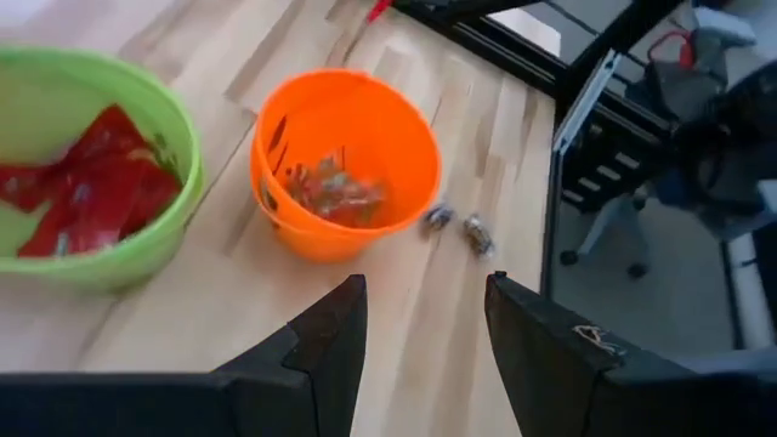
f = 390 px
camera depth of the green bucket @ (61,84): 263 mm.
side shift to align with the green bucket @ (61,84): 235 mm left.
the green bucket @ (61,84) offset above or below gripper aim (wrist camera): 53 mm up.
